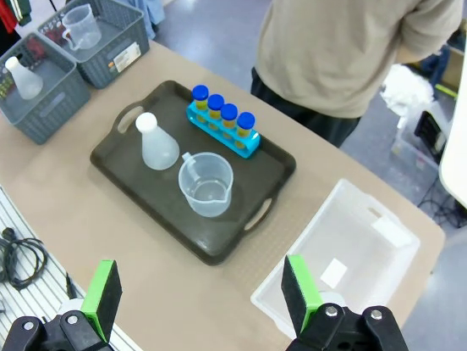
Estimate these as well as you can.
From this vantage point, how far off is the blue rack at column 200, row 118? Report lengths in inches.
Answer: About 26.5 in.
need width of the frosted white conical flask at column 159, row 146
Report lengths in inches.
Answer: About 2.5 in.
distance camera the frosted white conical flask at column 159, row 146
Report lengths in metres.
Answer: About 0.614 m.
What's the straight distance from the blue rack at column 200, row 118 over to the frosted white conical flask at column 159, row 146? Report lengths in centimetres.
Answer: About 12.4 cm.
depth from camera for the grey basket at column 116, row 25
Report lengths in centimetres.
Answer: About 88.3 cm.
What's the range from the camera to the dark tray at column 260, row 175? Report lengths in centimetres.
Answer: About 64.6 cm.
